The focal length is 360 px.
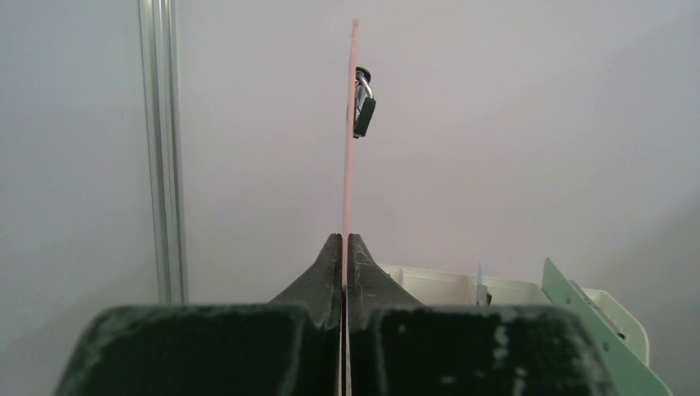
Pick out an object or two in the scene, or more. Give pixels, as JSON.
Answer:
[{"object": "pink clipboard", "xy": [349, 124]}]

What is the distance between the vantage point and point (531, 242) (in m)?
0.511

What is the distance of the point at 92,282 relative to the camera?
409 mm

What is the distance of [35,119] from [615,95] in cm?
64.4

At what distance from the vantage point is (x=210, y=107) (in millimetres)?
495

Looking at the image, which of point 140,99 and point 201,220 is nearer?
point 140,99

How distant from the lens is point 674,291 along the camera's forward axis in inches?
20.21

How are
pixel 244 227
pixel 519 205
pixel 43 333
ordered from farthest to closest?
pixel 244 227, pixel 519 205, pixel 43 333

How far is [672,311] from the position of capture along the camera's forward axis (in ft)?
1.711

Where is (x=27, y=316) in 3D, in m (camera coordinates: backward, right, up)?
(-0.334, -0.308, -0.111)

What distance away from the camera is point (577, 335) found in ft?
0.110

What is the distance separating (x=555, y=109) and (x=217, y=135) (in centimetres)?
46.2

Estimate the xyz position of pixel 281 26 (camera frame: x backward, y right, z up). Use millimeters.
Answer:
(-459, -91, 225)

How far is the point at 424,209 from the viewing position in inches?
20.11

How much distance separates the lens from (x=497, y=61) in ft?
1.477

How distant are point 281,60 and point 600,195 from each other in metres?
0.474

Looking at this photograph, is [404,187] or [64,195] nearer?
[64,195]

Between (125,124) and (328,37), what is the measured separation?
0.911 ft
